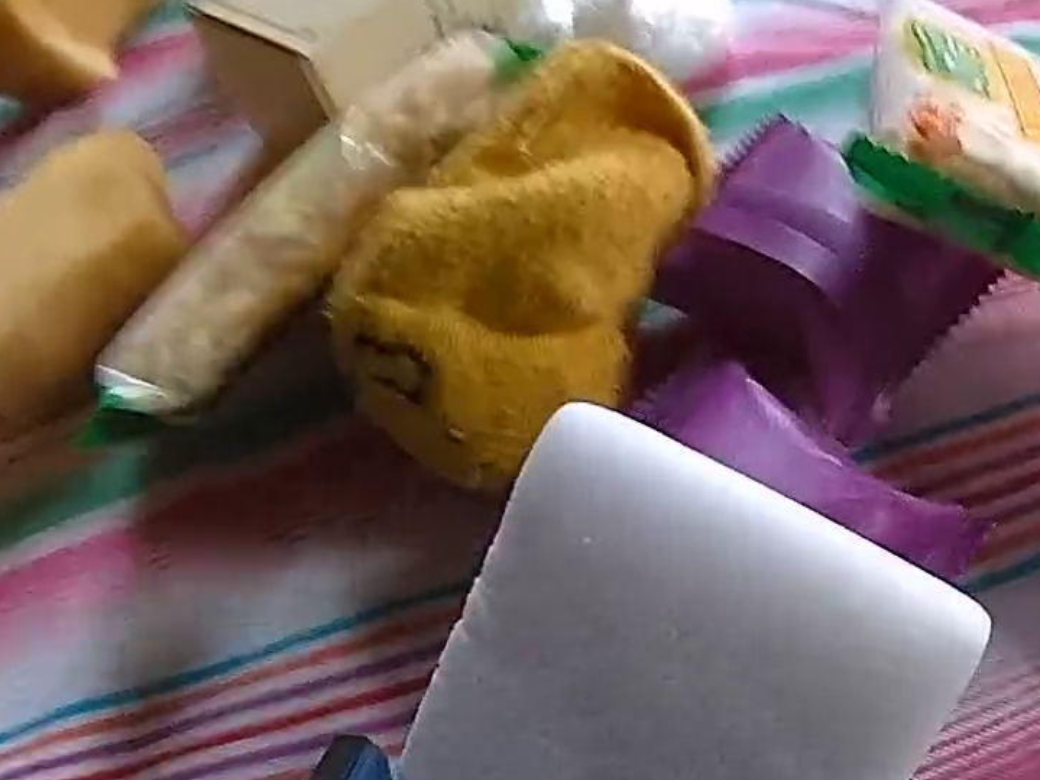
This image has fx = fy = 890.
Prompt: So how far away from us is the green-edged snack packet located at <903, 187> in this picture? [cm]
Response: 12.1 centimeters

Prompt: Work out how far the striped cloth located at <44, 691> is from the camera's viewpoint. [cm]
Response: 16.1 centimeters

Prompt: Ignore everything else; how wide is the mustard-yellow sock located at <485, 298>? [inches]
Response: 1.9 inches

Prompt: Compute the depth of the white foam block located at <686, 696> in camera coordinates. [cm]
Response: 9.8 centimeters

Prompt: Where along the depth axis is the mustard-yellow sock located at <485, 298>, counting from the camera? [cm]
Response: 13.6 centimeters

